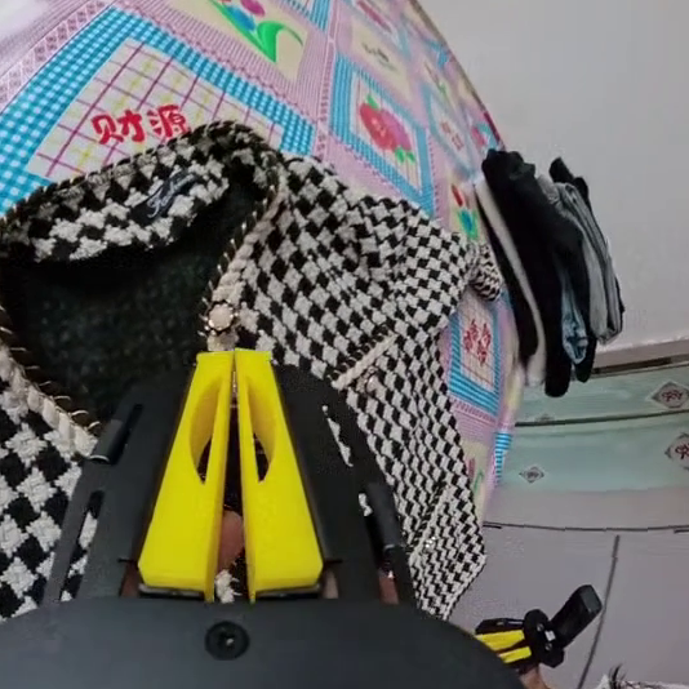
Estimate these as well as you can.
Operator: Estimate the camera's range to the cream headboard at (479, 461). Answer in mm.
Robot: cream headboard not visible
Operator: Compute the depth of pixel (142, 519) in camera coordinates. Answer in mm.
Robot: 60 mm
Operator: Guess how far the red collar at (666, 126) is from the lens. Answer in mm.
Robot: no red collar visible
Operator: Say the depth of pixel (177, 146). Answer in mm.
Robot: 199 mm
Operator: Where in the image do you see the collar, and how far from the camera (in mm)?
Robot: (158, 183), 187 mm
